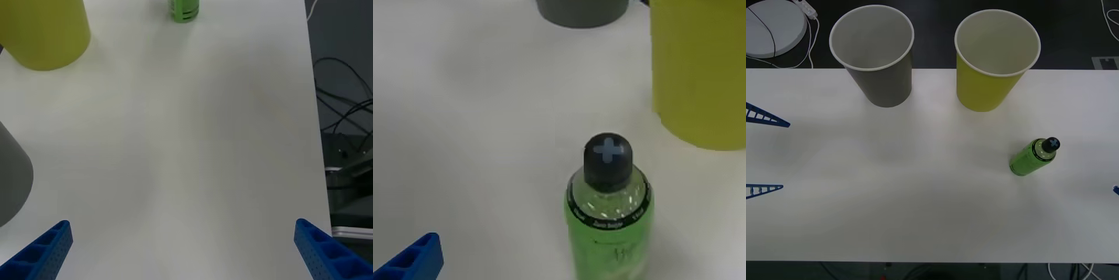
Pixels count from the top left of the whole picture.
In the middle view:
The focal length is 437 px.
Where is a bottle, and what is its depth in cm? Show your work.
Pixel: (609, 246)
Edge pixels: (567, 225), (651, 225)
Size in pixels = 651 − 567 = 84 px
Physical size ≈ 5.7 cm
Distance from the camera = focal length × physical size ÷ size in pixels = 437 × 5.7 ÷ 84 = 29.7 cm
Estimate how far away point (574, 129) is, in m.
0.547
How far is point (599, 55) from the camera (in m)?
0.644
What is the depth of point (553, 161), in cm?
51.3
